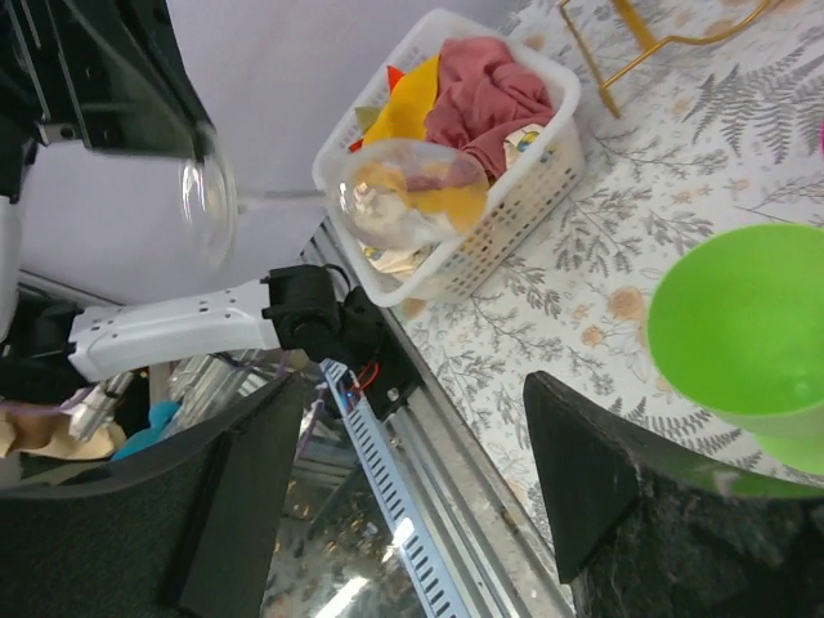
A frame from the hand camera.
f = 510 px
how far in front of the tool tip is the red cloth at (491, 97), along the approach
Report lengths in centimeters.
Looks like 36.5 cm.
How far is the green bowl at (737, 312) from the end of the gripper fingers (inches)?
My estimate: 7.3 in.
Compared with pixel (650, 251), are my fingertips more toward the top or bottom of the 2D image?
The fingertips are closer to the bottom edge than pixel (650, 251).
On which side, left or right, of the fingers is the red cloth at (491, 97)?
Right for the red cloth at (491, 97).
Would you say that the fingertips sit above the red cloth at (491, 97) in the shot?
No.
